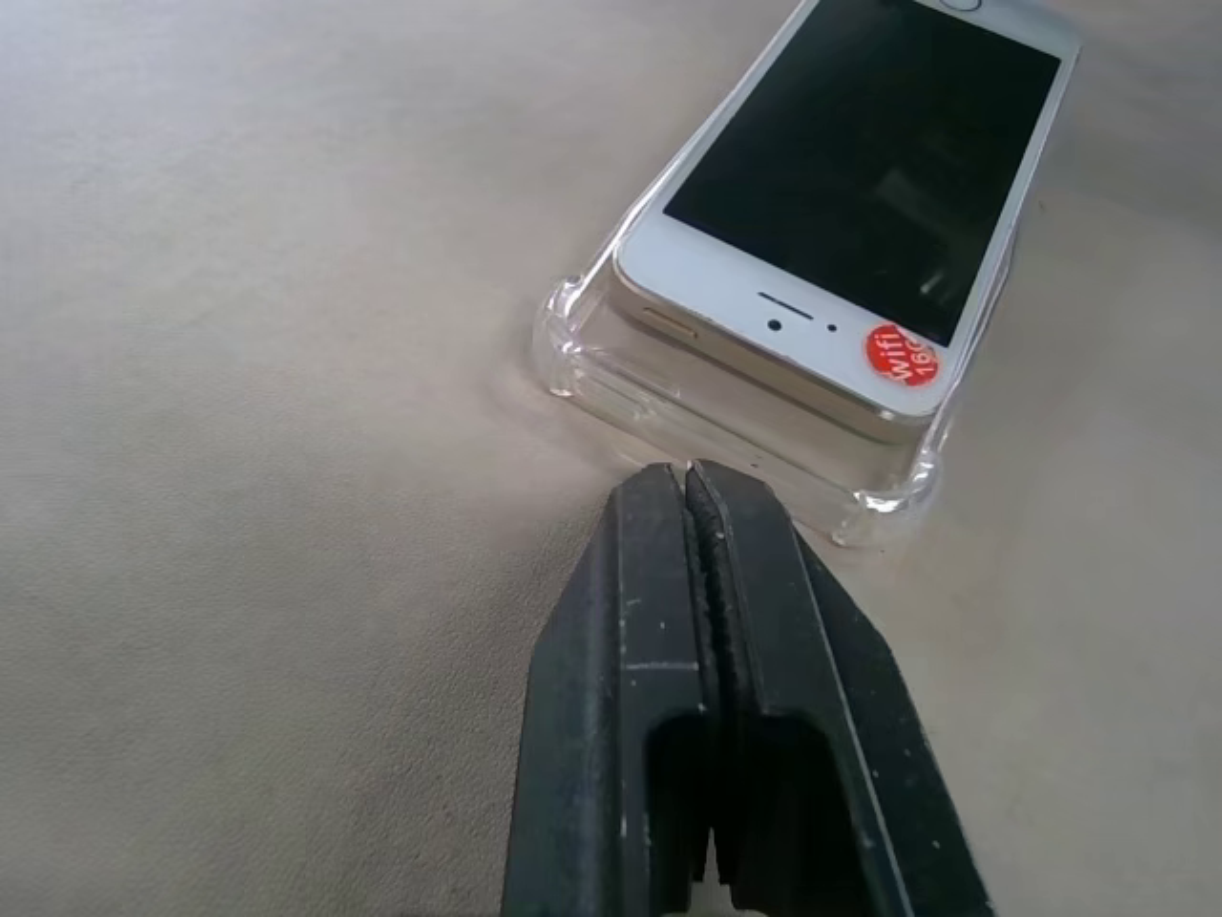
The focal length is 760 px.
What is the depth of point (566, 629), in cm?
6.8
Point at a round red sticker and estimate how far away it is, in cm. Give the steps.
Position in the image: (898, 358)
Edges: (867, 336), (932, 377)
Apparent size = sqrt((932 - 867)**2 + (377 - 336)**2) = 77 px
Physical size ~ 1.1 cm
Distance from the camera = focal length * physical size / apparent size = 760 * 1.1 / 77 = 10.9 cm
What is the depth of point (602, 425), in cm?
10.6
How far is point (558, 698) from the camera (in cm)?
5.9
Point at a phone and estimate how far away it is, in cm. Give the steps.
Position in the image: (821, 243)
Edges: (722, 105), (1009, 249)
Apparent size = sqrt((1009 - 722)**2 + (249 - 105)**2) = 321 px
Physical size ~ 5.4 cm
Distance from the camera = focal length * physical size / apparent size = 760 * 5.4 / 321 = 12.8 cm
